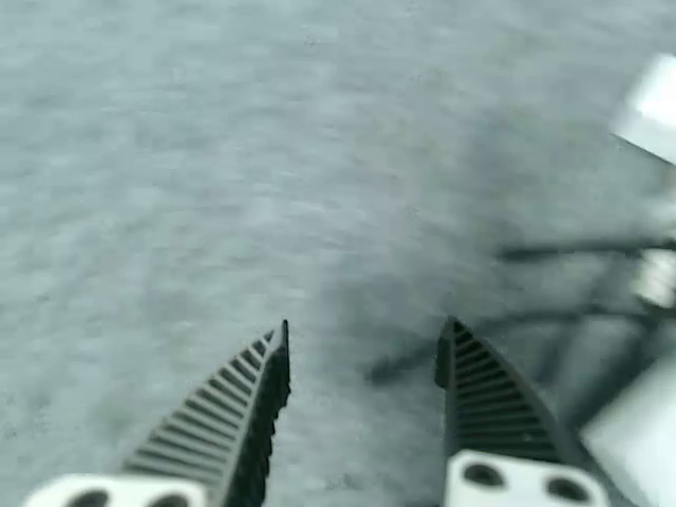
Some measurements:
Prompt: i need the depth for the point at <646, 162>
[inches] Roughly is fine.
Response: I'd estimate 7 in.

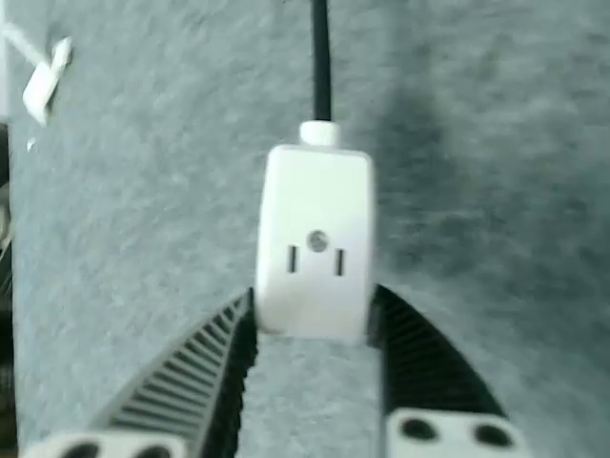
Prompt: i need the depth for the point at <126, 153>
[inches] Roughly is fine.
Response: I'd estimate 11 in.

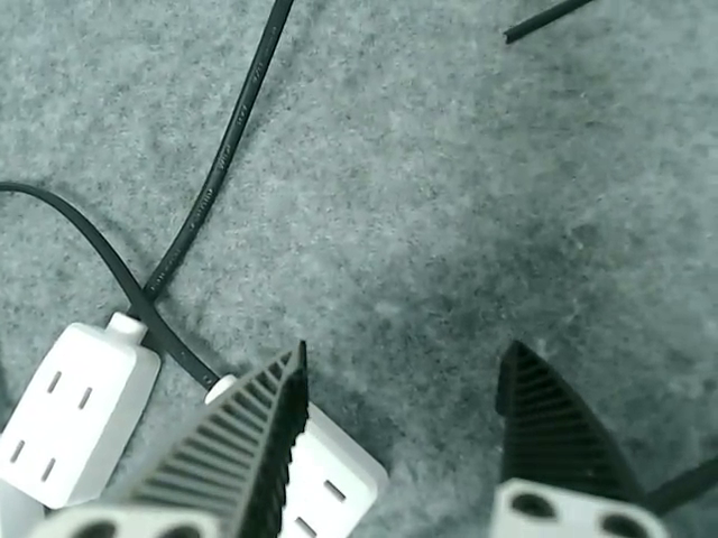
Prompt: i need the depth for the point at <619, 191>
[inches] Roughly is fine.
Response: I'd estimate 6 in.

